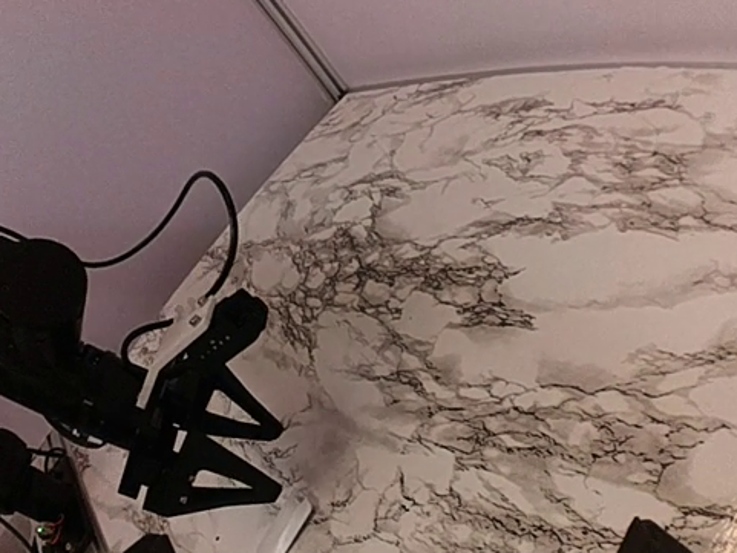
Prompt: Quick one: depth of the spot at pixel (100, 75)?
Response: Around 68.3 centimeters.

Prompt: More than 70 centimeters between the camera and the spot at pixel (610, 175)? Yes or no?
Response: no

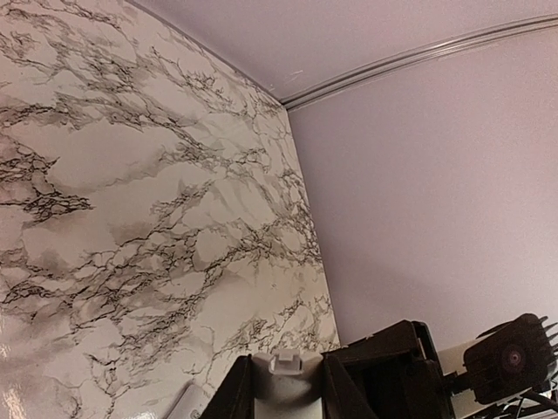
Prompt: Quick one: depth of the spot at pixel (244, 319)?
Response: Around 39.4 centimeters.

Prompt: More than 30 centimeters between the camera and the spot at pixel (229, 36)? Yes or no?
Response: yes

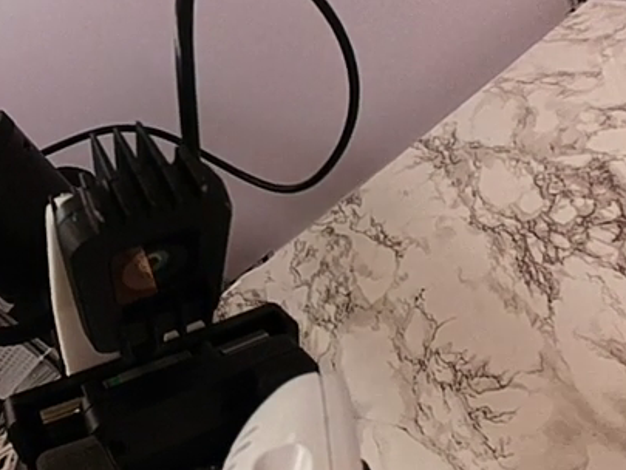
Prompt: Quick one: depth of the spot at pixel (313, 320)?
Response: Around 55.2 centimeters.

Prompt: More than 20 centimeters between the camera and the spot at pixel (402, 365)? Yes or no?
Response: yes

